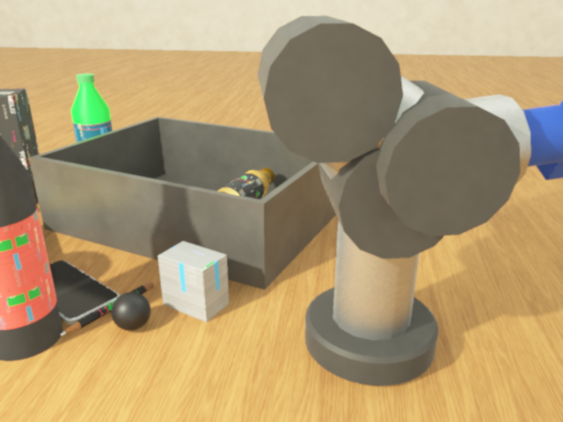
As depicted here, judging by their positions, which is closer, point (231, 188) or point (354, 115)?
point (354, 115)

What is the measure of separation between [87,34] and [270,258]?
309.9 cm

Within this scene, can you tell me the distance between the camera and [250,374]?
19.65 inches

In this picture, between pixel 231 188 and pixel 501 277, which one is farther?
pixel 231 188

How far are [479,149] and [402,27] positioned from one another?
9.314 ft

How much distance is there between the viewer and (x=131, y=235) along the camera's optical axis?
2.345ft

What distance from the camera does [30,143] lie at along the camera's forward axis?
2.885 ft

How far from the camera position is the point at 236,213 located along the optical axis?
2.020ft

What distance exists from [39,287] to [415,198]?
381 millimetres

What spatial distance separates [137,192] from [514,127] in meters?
0.474

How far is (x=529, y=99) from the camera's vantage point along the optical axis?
1.761 m

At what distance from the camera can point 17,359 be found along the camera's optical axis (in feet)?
1.695

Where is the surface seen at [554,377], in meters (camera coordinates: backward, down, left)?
(-0.497, 0.166, -0.272)

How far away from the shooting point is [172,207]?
25.94 inches

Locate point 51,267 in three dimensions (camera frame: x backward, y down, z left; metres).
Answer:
(-0.674, 0.077, 0.310)

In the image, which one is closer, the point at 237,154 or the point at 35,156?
the point at 35,156

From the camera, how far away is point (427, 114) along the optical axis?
1.197 ft

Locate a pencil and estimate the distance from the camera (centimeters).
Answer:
(104, 310), 58.5 centimeters
